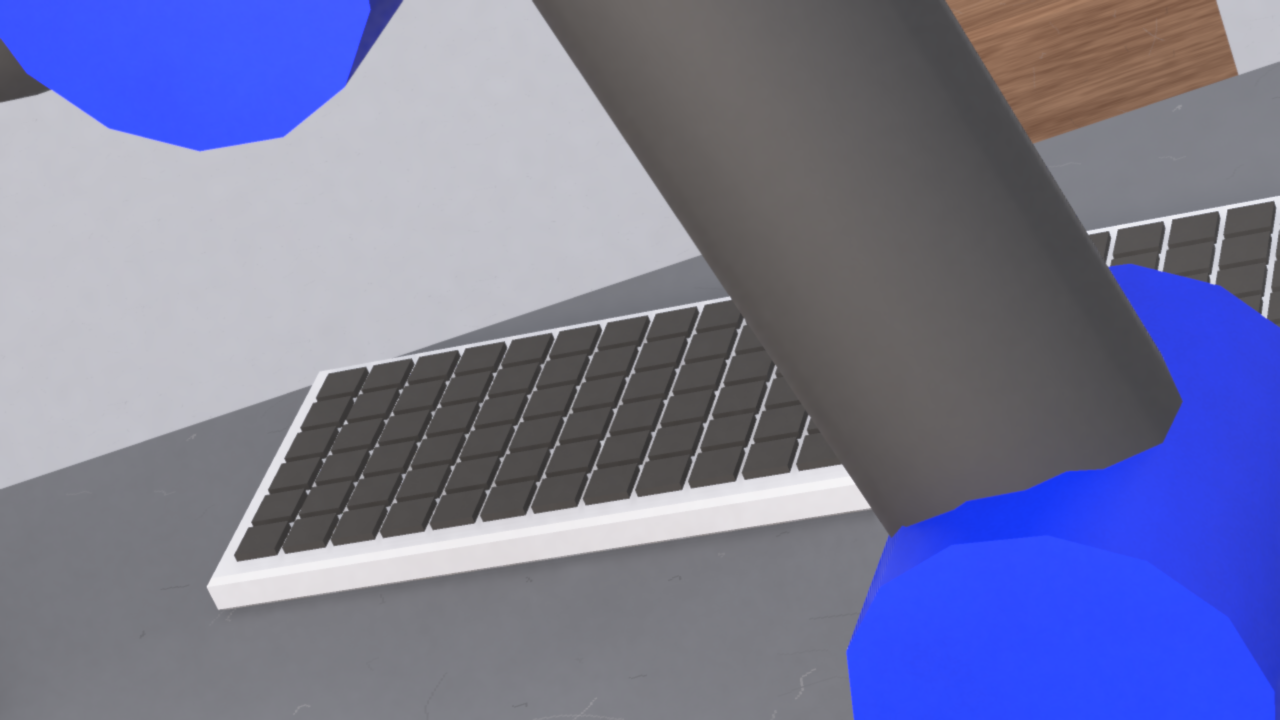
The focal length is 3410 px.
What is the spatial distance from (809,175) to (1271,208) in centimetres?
53.8

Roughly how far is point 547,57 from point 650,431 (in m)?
2.263

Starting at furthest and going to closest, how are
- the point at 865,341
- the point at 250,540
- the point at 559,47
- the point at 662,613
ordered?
the point at 559,47, the point at 250,540, the point at 662,613, the point at 865,341

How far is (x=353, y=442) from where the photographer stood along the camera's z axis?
1217mm

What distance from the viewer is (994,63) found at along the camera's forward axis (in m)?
1.895

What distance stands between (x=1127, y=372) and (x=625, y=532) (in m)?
0.476

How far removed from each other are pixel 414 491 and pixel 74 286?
221.0cm

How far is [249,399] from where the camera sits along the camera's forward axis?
9.846 ft

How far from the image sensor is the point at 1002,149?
642 mm

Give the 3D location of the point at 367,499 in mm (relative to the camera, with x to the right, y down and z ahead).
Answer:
(-94, 48, 1180)

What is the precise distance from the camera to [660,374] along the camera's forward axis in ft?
3.875

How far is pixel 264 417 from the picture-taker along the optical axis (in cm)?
129.4

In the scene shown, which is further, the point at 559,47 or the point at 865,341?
the point at 559,47

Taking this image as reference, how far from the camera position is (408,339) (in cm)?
299.1

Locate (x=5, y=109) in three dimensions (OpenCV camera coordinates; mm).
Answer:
(-705, -278, 3783)

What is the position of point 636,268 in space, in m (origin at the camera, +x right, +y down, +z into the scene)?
(-0.003, -0.079, 2.953)

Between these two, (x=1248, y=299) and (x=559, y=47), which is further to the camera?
(x=559, y=47)

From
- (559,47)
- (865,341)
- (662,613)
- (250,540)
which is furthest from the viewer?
(559,47)

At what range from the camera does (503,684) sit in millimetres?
1086

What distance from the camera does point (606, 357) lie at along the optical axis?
1204 millimetres

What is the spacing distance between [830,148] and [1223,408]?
11.0cm

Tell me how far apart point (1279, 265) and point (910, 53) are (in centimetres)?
50.0
